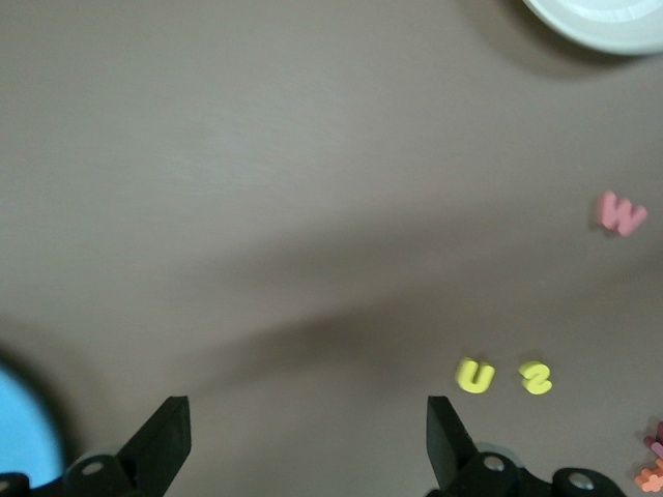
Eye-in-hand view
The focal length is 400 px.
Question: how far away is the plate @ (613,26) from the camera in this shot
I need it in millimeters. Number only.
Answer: 267

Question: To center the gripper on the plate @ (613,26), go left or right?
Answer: right

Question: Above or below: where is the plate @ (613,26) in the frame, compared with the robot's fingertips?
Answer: above

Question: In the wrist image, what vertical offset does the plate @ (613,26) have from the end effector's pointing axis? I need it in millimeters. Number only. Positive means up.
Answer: 205

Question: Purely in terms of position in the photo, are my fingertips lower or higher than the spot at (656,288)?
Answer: lower

